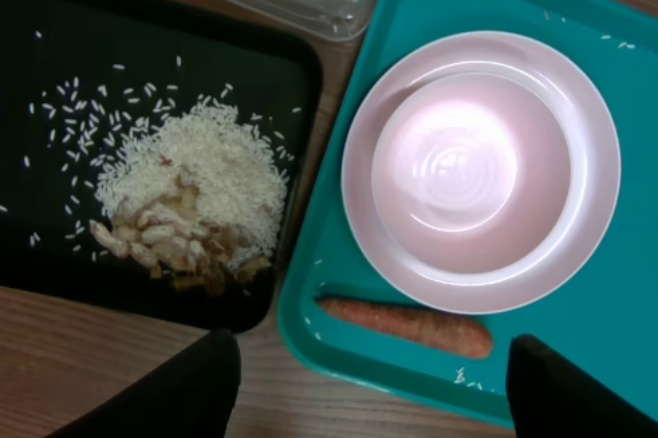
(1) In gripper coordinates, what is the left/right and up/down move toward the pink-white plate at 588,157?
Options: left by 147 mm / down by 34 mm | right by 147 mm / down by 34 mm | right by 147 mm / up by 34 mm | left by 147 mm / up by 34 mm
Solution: right by 147 mm / down by 34 mm
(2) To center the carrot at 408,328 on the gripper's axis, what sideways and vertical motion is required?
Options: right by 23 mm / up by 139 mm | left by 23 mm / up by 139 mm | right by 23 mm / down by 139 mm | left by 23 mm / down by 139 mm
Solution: right by 23 mm / down by 139 mm
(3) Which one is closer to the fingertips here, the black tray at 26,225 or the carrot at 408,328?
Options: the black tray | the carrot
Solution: the carrot
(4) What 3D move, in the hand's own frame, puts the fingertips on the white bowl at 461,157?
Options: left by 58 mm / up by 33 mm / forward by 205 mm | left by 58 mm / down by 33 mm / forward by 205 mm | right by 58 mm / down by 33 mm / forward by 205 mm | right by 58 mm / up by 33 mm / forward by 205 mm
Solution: right by 58 mm / down by 33 mm / forward by 205 mm
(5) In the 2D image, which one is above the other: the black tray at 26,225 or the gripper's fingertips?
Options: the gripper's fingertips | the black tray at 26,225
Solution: the black tray at 26,225
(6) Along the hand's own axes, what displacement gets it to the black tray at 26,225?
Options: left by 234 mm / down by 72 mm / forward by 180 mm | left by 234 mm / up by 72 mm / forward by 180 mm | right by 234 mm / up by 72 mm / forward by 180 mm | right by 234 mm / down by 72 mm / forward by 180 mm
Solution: left by 234 mm / down by 72 mm / forward by 180 mm
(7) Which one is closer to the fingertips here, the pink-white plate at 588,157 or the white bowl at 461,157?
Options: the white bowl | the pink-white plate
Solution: the white bowl
